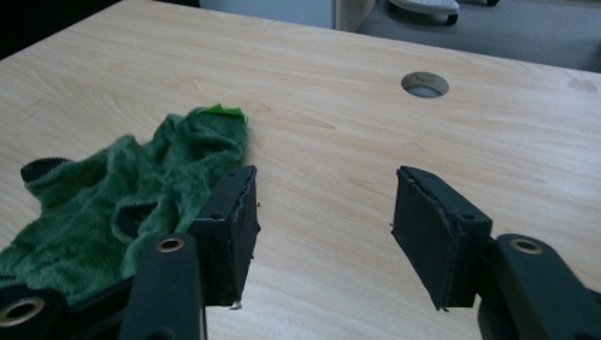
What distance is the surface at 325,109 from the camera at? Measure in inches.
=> 12.4 in.
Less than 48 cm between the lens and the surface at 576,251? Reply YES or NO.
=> YES.
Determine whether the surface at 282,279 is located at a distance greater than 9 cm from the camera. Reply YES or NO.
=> YES.
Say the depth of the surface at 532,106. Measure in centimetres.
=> 29.8 cm.
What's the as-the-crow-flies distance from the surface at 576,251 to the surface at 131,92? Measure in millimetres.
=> 436 mm.
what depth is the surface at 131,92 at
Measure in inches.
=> 14.1 in.
